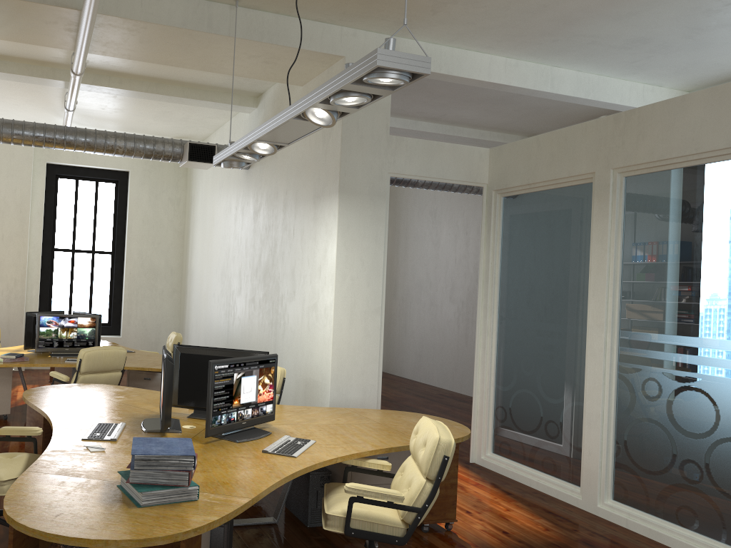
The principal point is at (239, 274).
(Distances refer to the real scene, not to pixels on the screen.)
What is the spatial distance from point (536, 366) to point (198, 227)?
22.7 ft

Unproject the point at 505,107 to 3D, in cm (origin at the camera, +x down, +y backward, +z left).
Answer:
(-231, -878, -370)

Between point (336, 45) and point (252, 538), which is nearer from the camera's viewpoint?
point (252, 538)

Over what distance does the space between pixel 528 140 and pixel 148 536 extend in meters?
5.50

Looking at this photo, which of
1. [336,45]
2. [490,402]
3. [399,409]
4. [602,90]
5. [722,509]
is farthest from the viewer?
[399,409]

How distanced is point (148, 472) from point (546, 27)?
5.68 metres

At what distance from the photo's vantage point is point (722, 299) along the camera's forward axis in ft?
14.9

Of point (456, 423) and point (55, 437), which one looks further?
point (456, 423)

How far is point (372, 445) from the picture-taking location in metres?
4.36

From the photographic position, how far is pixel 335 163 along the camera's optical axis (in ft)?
21.1

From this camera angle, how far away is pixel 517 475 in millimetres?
6242

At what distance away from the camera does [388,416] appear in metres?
5.41

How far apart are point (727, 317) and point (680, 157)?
49.2 inches

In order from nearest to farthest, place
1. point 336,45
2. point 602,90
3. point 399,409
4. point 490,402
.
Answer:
point 336,45, point 490,402, point 602,90, point 399,409

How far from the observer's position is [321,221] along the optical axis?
667 centimetres

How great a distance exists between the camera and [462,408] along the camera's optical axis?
10.1 m

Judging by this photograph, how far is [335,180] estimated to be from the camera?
6.40 m

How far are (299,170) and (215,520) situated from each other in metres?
5.09

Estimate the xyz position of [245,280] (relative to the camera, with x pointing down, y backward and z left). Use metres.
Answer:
(0.10, -9.01, -0.09)

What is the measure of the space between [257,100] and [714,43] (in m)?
5.18

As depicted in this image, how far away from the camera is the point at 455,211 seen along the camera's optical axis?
12.0m

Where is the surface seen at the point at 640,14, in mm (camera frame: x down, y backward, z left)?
(-2362, -5764, -3657)

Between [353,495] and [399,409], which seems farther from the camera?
[399,409]
